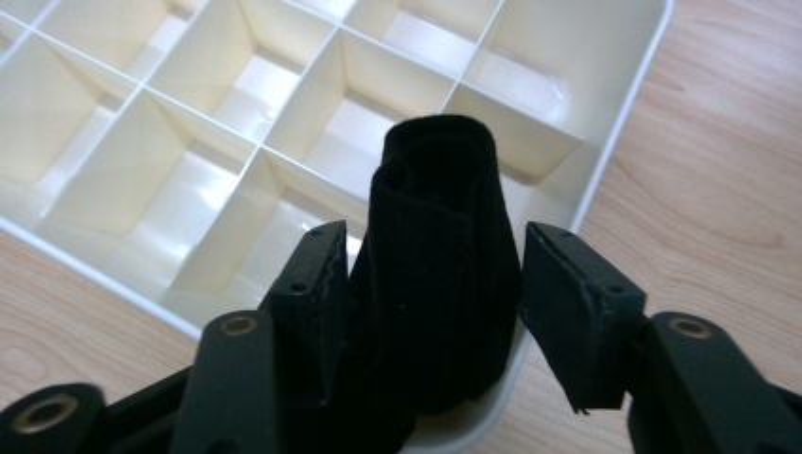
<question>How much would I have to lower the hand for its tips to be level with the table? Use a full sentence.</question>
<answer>To bring its tips level with the table, the hand must descend 3.5 inches.</answer>
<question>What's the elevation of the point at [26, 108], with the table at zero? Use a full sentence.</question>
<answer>Measured up from the table, the point at [26, 108] is at 1.3 inches.</answer>
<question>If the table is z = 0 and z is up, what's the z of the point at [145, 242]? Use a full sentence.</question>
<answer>Relative to the table, the height of the point at [145, 242] is 0.0 inches.</answer>
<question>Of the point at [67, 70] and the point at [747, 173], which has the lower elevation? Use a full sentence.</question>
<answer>The one that's lower is the point at [747, 173].</answer>
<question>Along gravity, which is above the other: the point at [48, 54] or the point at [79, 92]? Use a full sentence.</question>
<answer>The one that's higher is the point at [48, 54].</answer>
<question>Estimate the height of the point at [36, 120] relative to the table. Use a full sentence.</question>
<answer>Relative to the table, the height of the point at [36, 120] is 1.0 inches.</answer>
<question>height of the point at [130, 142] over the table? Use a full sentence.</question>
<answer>Measured up from the table, the point at [130, 142] is at 1.5 inches.</answer>
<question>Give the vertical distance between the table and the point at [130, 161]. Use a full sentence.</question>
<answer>Measured up from the table, the point at [130, 161] is at 1.3 inches.</answer>
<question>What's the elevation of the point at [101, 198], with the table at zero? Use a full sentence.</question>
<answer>The point at [101, 198] is 1.3 inches above the table.</answer>
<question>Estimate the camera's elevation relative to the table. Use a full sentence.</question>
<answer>The lens's height over the table is 7.9 inches.</answer>
